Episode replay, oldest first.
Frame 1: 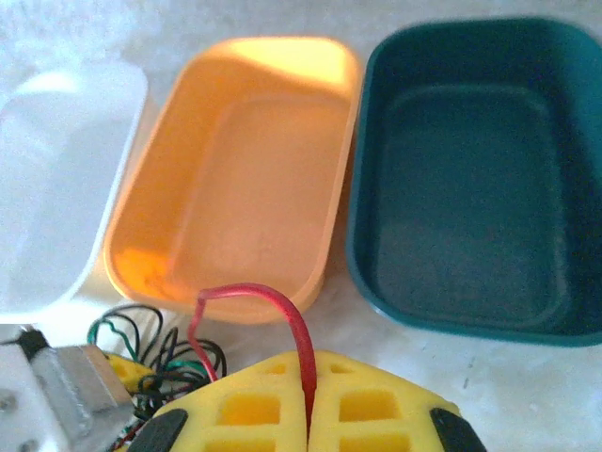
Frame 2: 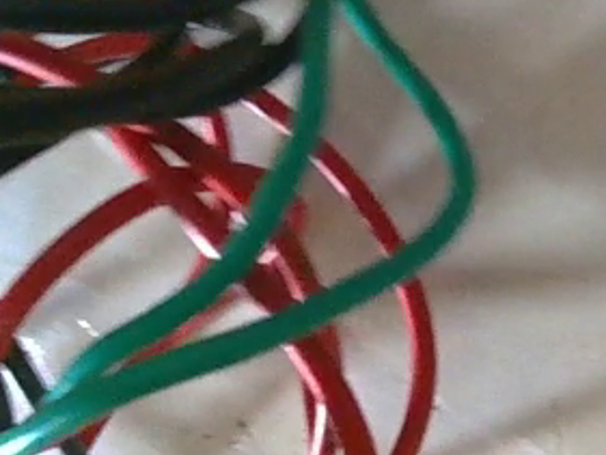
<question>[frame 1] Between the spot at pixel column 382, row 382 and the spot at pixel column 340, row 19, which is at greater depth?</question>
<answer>the spot at pixel column 340, row 19</answer>
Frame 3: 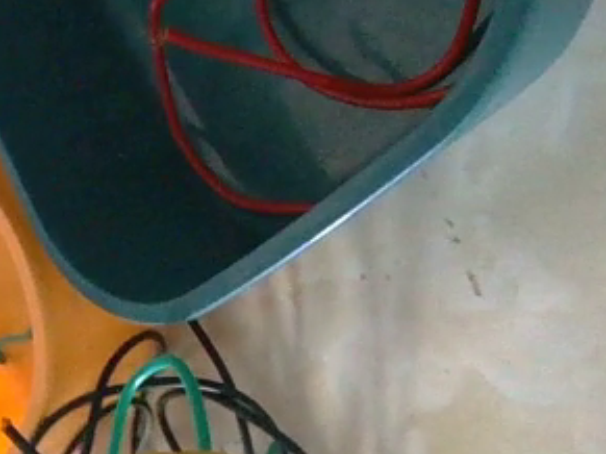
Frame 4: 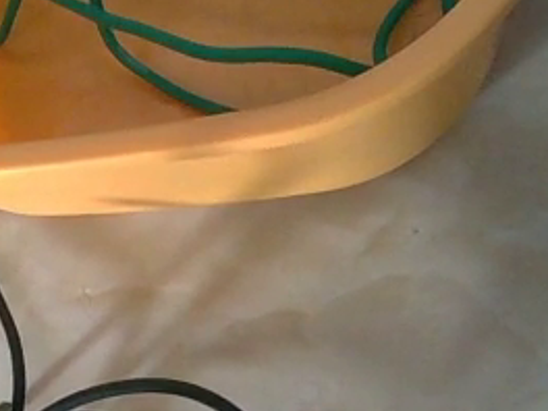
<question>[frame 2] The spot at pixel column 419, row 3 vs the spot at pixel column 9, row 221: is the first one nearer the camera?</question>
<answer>yes</answer>
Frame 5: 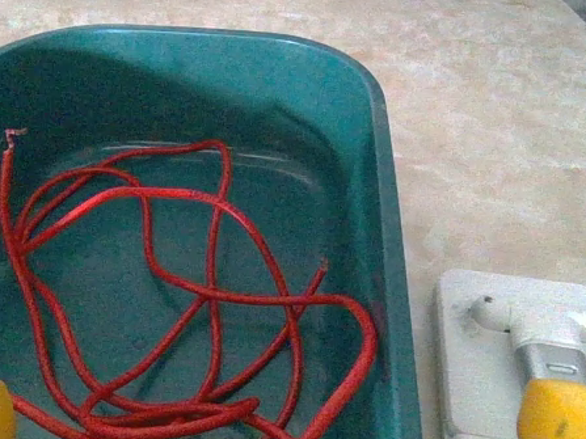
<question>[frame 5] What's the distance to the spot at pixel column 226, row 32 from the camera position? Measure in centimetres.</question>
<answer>22.4 centimeters</answer>
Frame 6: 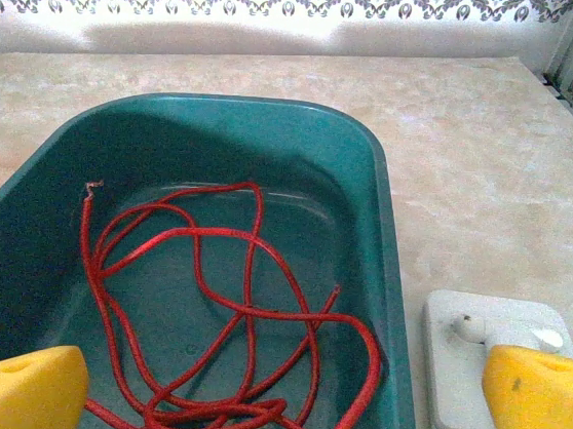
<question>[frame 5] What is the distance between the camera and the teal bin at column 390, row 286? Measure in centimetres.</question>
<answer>13.1 centimeters</answer>
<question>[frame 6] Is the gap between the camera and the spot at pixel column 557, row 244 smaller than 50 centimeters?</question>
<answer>yes</answer>
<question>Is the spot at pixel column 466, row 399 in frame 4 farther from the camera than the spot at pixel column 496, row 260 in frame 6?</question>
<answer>no</answer>
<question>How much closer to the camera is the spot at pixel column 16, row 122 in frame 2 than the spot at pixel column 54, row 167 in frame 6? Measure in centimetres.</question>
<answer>12.9 centimeters</answer>
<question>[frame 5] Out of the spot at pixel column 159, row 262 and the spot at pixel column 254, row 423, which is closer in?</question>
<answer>the spot at pixel column 254, row 423</answer>
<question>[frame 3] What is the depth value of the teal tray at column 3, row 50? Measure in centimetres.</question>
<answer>23.7 centimeters</answer>
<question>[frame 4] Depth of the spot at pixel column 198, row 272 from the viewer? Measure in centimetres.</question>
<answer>19.7 centimeters</answer>
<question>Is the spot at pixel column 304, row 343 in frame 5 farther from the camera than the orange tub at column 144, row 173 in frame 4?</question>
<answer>yes</answer>
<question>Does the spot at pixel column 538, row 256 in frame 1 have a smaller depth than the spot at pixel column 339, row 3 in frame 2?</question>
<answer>no</answer>
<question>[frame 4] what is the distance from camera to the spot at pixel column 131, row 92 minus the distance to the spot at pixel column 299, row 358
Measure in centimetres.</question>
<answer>2.8 centimeters</answer>
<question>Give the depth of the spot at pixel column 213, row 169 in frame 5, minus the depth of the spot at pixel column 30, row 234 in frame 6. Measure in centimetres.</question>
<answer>6.5 centimeters</answer>
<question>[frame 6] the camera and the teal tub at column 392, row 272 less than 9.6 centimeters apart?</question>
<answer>no</answer>
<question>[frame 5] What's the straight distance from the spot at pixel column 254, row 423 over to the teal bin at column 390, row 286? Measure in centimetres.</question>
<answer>5.2 centimeters</answer>
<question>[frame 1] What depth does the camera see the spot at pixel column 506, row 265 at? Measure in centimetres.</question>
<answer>26.7 centimeters</answer>
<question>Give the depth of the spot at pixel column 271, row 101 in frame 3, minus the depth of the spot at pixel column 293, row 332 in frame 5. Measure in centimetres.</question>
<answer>5.7 centimeters</answer>
